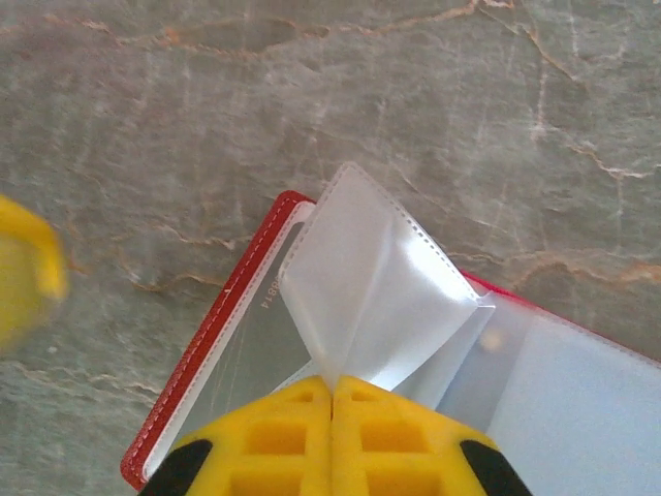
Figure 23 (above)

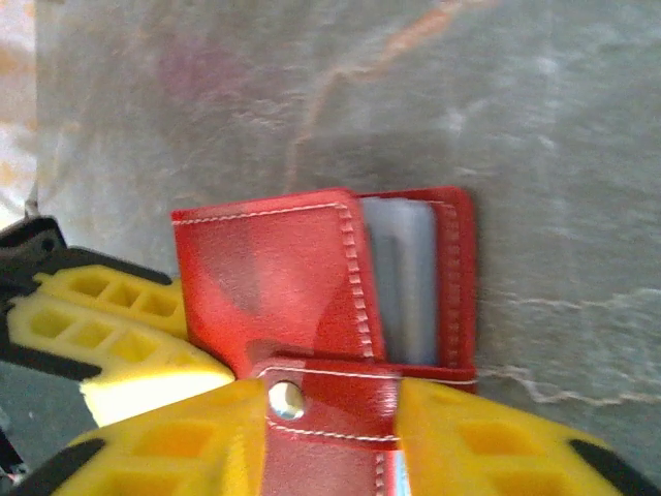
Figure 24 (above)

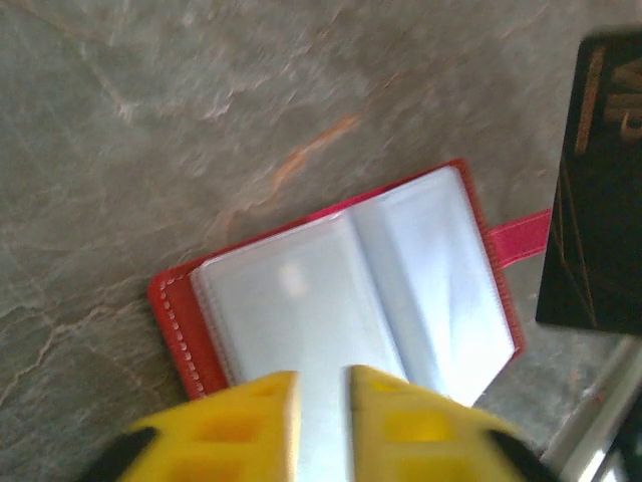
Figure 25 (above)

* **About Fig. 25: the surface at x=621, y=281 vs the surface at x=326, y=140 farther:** The surface at x=326, y=140
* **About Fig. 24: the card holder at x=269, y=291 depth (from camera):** 100 millimetres
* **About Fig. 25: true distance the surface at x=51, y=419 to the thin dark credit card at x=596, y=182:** 152 millimetres
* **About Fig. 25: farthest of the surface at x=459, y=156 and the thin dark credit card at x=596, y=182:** The surface at x=459, y=156
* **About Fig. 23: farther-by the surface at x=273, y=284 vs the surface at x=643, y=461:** 37 millimetres
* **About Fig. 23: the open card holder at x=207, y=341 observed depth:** 133 millimetres
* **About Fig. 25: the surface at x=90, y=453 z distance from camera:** 95 millimetres
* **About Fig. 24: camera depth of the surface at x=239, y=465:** 71 millimetres
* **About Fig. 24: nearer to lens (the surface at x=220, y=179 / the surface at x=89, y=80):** The surface at x=220, y=179
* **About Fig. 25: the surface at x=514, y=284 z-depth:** 216 millimetres
